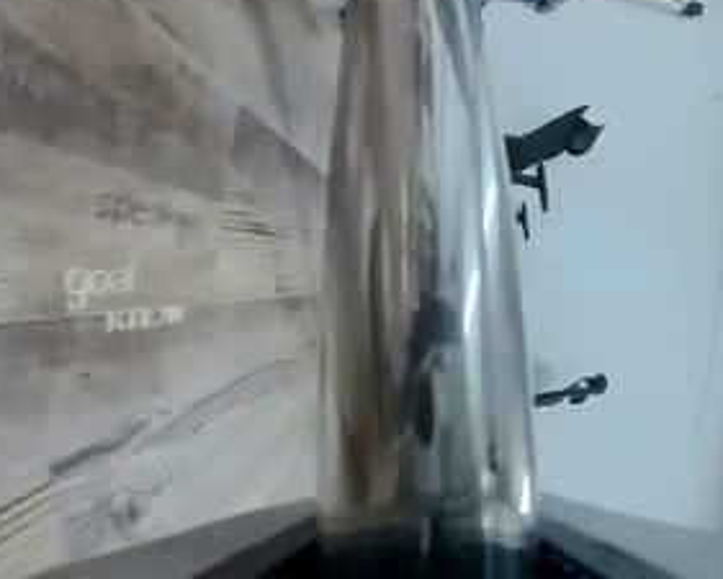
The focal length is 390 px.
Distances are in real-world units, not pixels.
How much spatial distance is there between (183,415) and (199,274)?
5.06 inches

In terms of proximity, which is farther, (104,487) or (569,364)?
(569,364)

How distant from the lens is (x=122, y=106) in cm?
22.5

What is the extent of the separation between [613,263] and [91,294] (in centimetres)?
261.0

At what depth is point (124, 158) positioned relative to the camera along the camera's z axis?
0.777ft

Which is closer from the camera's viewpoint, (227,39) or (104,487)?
(104,487)

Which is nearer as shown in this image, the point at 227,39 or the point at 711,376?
the point at 227,39

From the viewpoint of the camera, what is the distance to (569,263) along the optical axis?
2208 mm

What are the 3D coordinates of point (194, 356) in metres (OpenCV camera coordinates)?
(-0.154, 0.060, 0.344)

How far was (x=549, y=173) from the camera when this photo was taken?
7.297 feet

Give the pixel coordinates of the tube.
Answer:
(423, 248)

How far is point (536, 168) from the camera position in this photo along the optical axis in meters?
1.951

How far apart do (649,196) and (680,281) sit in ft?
1.976

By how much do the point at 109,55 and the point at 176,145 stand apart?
0.291 feet

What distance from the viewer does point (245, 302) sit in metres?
0.432

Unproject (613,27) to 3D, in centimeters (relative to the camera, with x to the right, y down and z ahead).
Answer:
(168.3, -185.7, 206.7)

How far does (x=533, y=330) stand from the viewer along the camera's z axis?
2261 millimetres

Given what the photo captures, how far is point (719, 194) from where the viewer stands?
6.426ft
